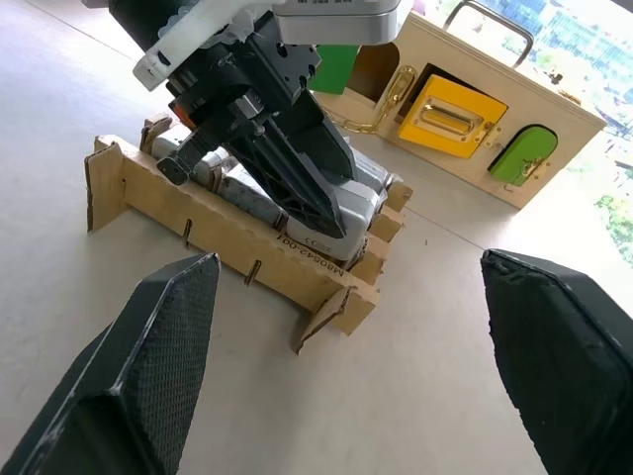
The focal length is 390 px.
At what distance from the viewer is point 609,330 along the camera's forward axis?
0.197 feet

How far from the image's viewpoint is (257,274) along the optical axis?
0.233 m

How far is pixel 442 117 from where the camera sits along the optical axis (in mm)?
392

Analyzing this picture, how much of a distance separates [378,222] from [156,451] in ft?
0.729

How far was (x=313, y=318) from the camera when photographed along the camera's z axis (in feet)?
0.752

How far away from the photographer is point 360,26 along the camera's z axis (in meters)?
0.132

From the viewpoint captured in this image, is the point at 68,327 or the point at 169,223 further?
the point at 169,223

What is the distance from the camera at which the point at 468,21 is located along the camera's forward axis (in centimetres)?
41.7

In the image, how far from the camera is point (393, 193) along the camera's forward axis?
0.298 m

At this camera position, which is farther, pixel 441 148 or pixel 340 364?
pixel 441 148

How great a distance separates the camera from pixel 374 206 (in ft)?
0.783

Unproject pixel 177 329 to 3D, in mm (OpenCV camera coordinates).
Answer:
(-26, 17, 74)

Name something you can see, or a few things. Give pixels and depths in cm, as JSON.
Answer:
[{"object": "cardboard divider tray", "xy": [197, 229], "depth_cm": 22.7}]

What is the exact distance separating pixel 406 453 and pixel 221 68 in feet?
0.673

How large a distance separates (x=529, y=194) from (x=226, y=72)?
1.351 ft

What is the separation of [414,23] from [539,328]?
0.375 meters

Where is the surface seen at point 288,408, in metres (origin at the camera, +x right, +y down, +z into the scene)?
(-0.012, 0.086, 0.198)

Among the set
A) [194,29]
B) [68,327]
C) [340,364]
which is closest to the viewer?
[194,29]
